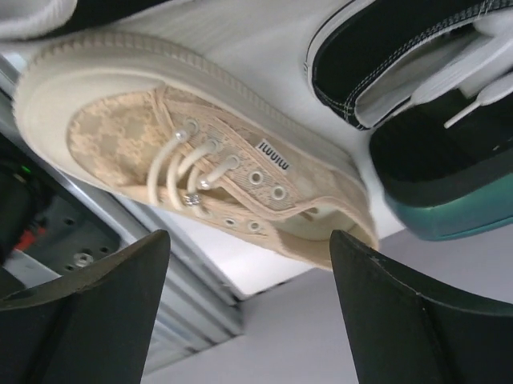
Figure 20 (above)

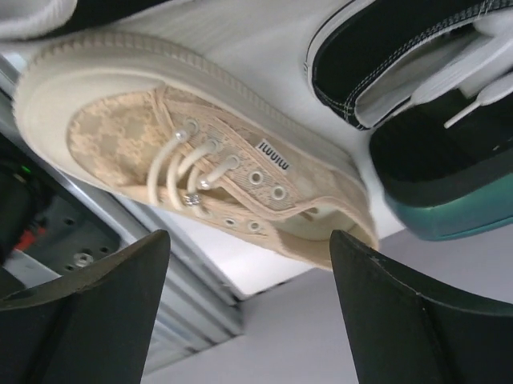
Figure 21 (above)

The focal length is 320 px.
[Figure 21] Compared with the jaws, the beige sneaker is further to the left in the image.
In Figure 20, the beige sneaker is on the left.
